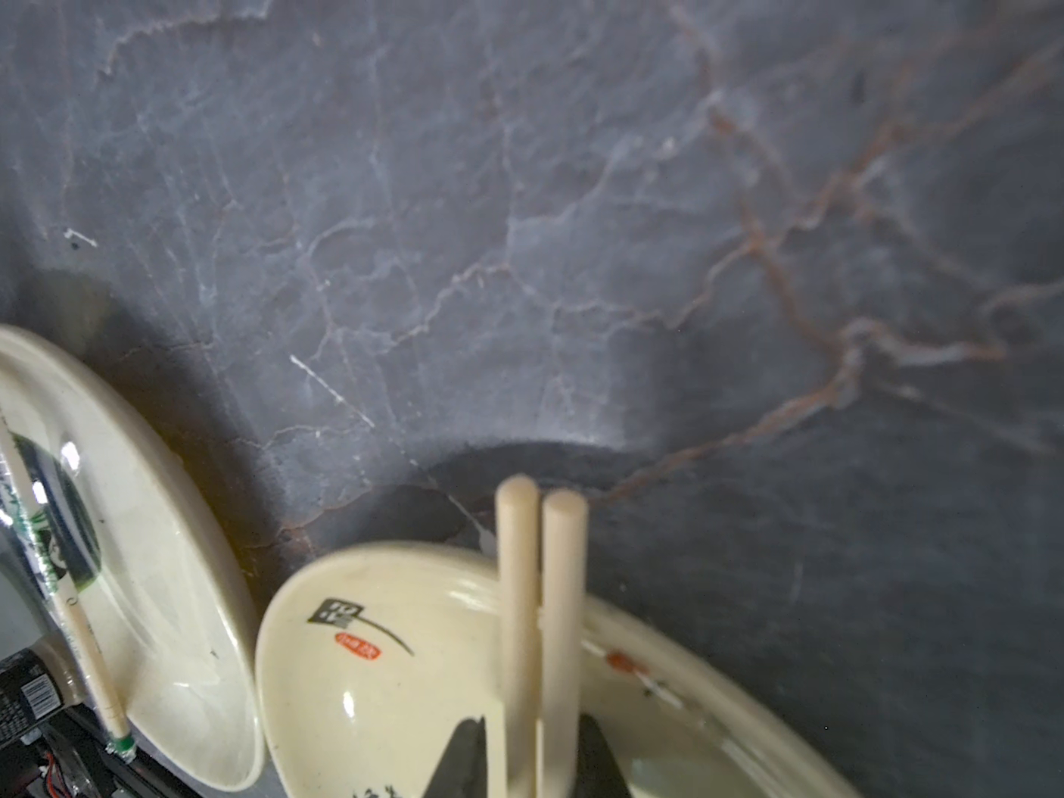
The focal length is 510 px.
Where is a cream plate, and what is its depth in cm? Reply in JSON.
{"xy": [169, 607], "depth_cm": 17.7}
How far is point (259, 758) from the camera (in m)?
0.14
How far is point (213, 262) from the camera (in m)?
0.11
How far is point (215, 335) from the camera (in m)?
0.12
